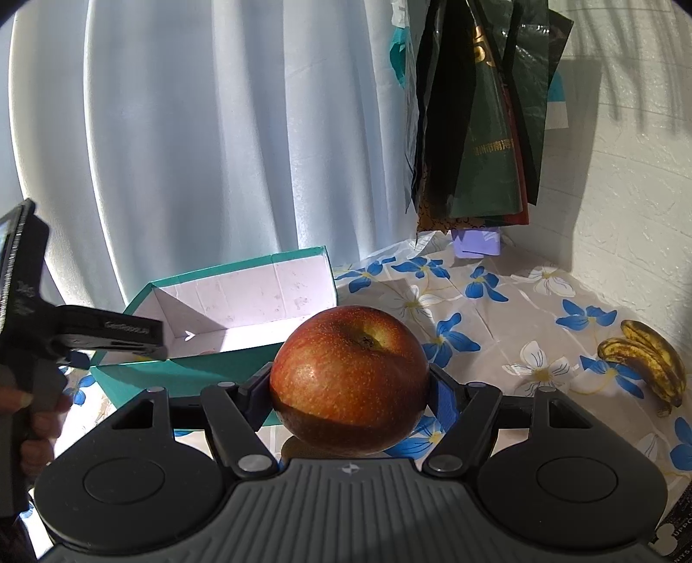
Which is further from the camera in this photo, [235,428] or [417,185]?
[417,185]

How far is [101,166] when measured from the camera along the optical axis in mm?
358

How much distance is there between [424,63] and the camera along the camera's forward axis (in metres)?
0.280

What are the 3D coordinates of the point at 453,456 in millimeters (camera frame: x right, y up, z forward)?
(21, -34, 58)

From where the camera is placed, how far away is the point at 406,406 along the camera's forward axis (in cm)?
10.3

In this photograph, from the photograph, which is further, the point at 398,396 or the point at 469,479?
the point at 398,396

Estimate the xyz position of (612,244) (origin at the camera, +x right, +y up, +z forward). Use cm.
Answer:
(41.2, 7.4, 37.9)

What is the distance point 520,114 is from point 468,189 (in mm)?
123

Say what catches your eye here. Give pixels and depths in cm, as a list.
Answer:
- purple box (475,242): 44.4 cm
- big red apple (350,376): 9.9 cm

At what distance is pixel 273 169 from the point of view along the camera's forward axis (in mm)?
507

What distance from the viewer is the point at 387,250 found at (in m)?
0.637

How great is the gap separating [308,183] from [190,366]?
1.235 feet

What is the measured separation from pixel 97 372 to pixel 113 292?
270 millimetres

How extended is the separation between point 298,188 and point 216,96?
21.7 cm

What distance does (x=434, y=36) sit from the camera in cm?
25.0

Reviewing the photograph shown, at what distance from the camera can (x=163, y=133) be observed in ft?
1.315

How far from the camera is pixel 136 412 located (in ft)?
0.229

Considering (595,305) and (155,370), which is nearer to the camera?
(155,370)
